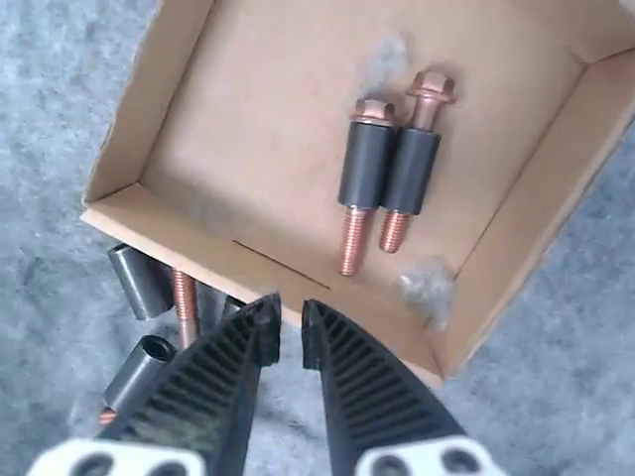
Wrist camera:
the point at x=189, y=111 depth (from camera) ... 19 cm
the cardboard box at x=149, y=109 depth (from camera) ... 18 cm
the point at x=141, y=264 depth (from camera) ... 20 cm
the point at x=560, y=287 depth (from camera) ... 21 cm
the point at x=469, y=113 depth (from camera) ... 19 cm
the point at x=254, y=280 depth (from camera) ... 19 cm
the point at x=56, y=305 camera distance ... 21 cm
the point at x=68, y=165 camera distance ... 20 cm
